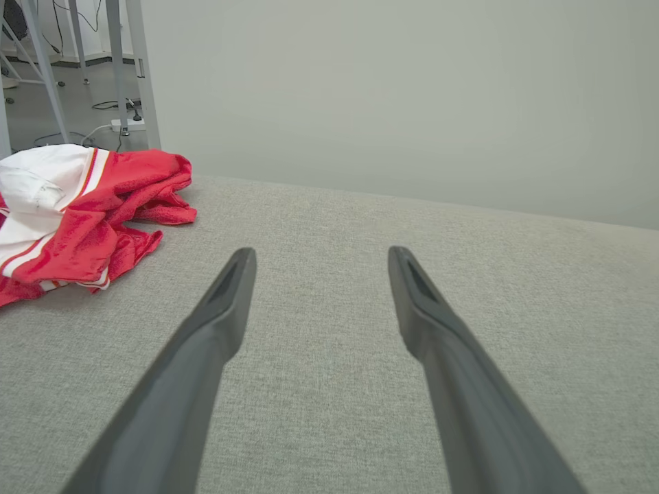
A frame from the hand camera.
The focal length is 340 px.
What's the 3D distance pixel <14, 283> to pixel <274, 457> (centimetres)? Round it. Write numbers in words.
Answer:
twenty-three centimetres
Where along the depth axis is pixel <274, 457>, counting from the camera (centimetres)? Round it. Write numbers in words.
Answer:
nineteen centimetres
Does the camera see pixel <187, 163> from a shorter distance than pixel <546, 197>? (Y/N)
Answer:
Y
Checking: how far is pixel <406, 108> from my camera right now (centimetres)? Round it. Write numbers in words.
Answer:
sixty-one centimetres
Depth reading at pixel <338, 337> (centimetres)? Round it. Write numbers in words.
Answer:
twenty-five centimetres
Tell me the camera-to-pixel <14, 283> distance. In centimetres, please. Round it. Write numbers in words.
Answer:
twenty-three centimetres
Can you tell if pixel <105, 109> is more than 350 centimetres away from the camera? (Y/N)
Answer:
N
